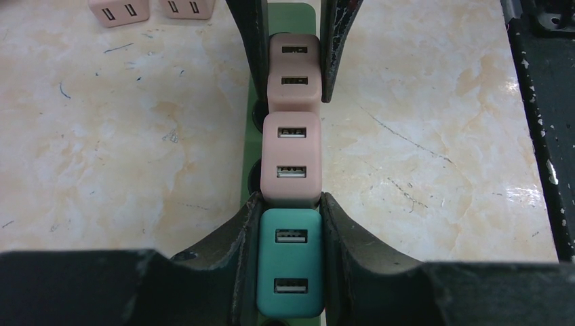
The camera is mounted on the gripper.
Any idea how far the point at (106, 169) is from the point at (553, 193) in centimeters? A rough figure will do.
Approximately 31 cm

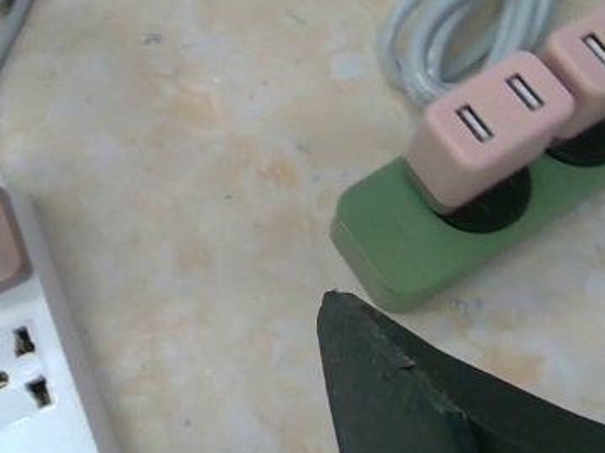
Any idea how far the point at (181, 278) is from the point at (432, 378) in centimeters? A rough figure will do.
Approximately 20 cm

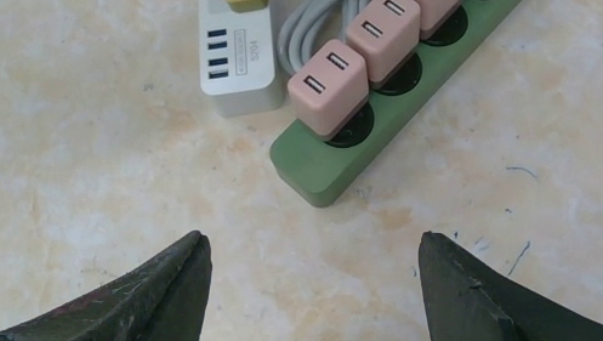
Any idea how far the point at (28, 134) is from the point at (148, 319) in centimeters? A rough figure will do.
Approximately 33 cm

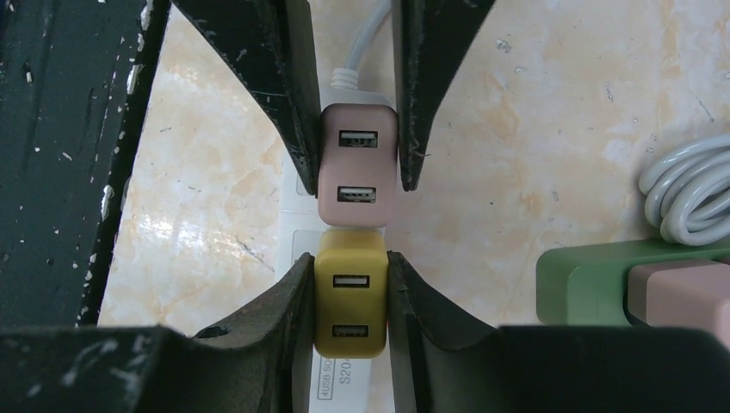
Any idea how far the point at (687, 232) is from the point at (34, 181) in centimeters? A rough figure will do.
Approximately 32 cm

